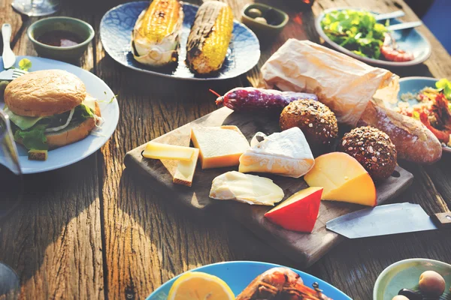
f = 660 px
Query: Report the depth difference of the blue bowl at (399, 36) with respect to the lettuce greens at (44, 123). Report lengths in cm. Format: JSON
Result: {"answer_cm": 46.2}
Query: Find the distance between the soft white cheese slice at (279, 154) and the spot at pixel (279, 218). Report lengths in cm. Format: JSON
Result: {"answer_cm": 10.1}
Query: Looking at this photo, what's the depth of the paper-wrapped bread at (350, 94)? Report lengths in cm. Format: JSON
Result: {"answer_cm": 104.5}
Query: How far into the scene is the baguette at (404, 134), counting from the camera? Report lengths in cm. Format: JSON
Result: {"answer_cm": 101.6}
Query: Find the distance between the paper-wrapped bread at (350, 94) and the baguette at (404, 134). Report lengths in cm. Format: JSON
Result: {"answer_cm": 10.4}
Query: Checking: how far is the spot at pixel (177, 79) from my camera right now? Report lengths in cm. Format: JSON
Result: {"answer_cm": 106.8}
Query: Measure how far the spot at pixel (177, 79) and the lettuce greens at (44, 123) are from each other. Report lengths in cm. Format: JSON
Result: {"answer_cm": 25.8}
Query: Could you estimate how far the soft white cheese slice at (279, 154) is from the camera? Report lengths in cm. Format: JSON
Result: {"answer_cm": 90.2}
